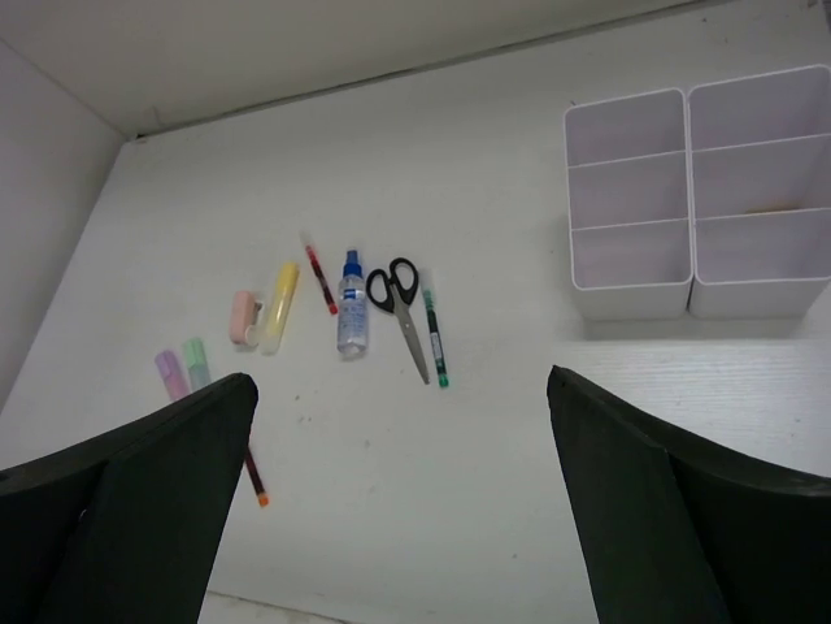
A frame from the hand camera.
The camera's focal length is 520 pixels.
1. Assume the gripper stays where it is. Does the blue-capped bottle near x=353, y=286 need to move right to align with it?
yes
2. Which way do you shift the gripper sideways to widen the gap between it and the scissors near x=399, y=298?
right
3. Does forward motion of 500 millimetres put the gripper's fingertips on the far side of the point level with the scissors near x=399, y=298?
yes
